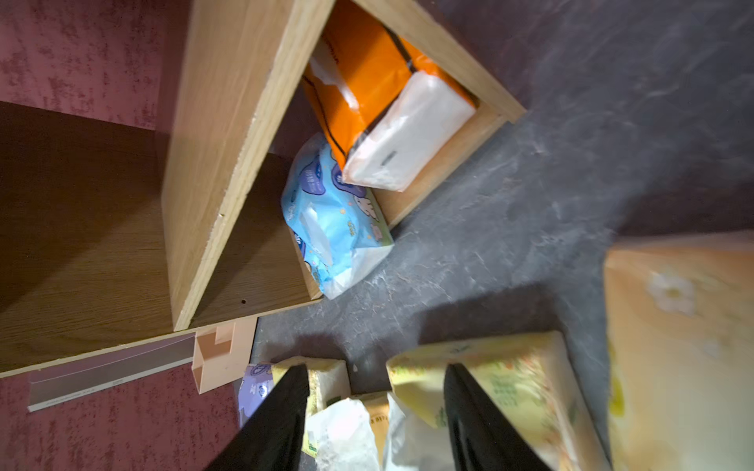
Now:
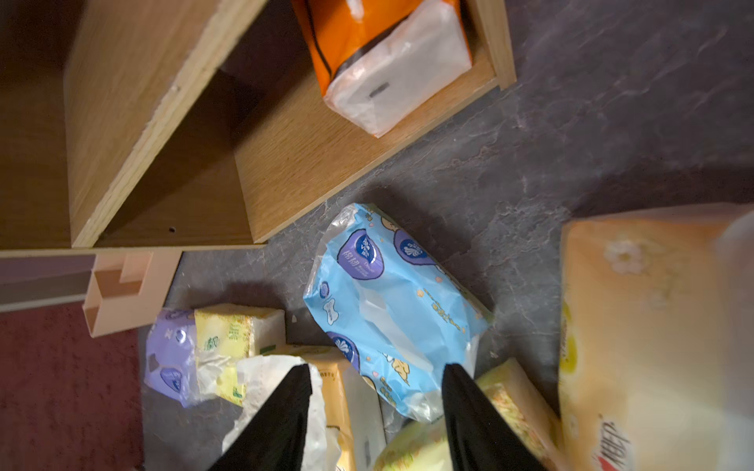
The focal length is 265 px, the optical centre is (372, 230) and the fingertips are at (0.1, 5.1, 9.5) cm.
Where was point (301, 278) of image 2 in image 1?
[355, 328]
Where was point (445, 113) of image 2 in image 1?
[459, 158]
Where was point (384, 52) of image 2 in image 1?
[384, 129]
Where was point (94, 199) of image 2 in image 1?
[183, 295]
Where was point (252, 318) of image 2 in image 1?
[316, 372]
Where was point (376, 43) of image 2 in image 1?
[376, 124]
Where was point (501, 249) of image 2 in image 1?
[545, 282]
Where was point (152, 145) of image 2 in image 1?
[213, 253]
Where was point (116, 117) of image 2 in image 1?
[190, 234]
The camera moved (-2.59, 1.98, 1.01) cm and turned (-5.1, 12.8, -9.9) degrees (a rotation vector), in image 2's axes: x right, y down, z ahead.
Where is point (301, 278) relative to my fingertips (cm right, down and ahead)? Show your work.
Match in image 1: (355, 328)
Lens distortion: small, but non-square pixels can throw off triangulation
Depth ≈ 31.1 cm
Right of the camera ≈ -8.3 cm
Down from the camera ≈ 5.2 cm
Offset = (right, down, depth) - fingertips = (-8.3, 5.2, 31.1) - (0.1, 5.1, 9.5) = (-8.4, 0.1, 21.6) cm
Between the fingers? no
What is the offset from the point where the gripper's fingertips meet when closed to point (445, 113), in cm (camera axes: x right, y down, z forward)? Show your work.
Match in image 1: (459, 158)
Lens distortion: small
Without the rotation = (459, 158) rotated by (5.1, -12.8, 9.9) degrees = (411, 147)
Parallax in x = 411 - 445 = -34 px
Pixels from centre = 411 - 372 = 39 px
Depth = (focal length · move right - pixels from centre · move ahead) / parallax = (265 · (-2.59) - 39 · 1.01) / (-34) = (-686.35 - 39.39) / (-34) = -725.74 / (-34) = 21.3 cm
Right of the camera ≈ 5.9 cm
Down from the camera ≈ -8.8 cm
Offset = (right, down, depth) - fingertips = (5.9, -8.8, 21.3) - (0.1, 5.1, 9.5) = (5.8, -13.9, 11.8) cm
Between the fingers? no
